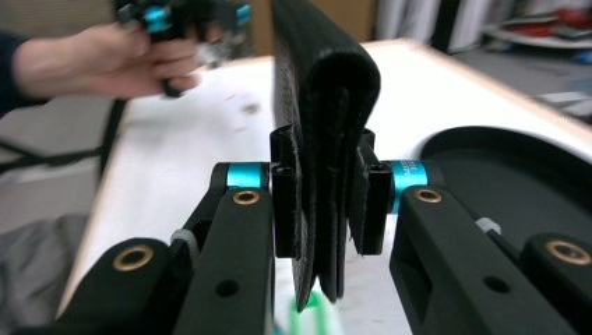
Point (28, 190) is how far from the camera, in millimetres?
1382
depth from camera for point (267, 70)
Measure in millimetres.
537
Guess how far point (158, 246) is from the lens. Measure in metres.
0.06
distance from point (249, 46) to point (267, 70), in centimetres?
169
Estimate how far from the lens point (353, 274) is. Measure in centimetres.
22
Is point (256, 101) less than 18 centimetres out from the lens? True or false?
False
